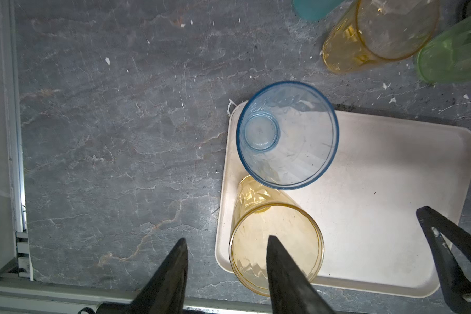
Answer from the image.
Question: Which direction, left or right, would you tug the tray at (401, 167) to get it farther from the middle of the image?
Answer: right

Question: Between the tall translucent blue tumbler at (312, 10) and the image centre, which has the larger pixel x-coordinate, the centre or the object?
Answer: the object

Question: If you faced the camera, which of your ears, right or left, would be farther from the tall translucent blue tumbler?
Answer: right

